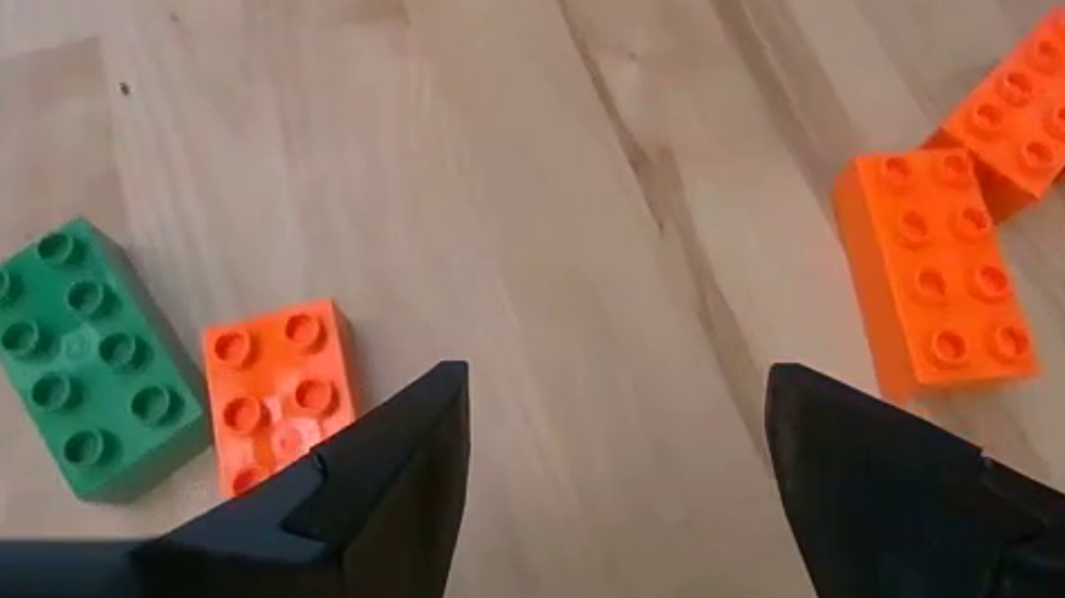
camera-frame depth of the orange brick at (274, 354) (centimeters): 16.9
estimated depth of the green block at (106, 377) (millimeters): 166
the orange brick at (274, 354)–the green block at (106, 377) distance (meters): 0.038
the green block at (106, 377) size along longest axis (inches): 2.5
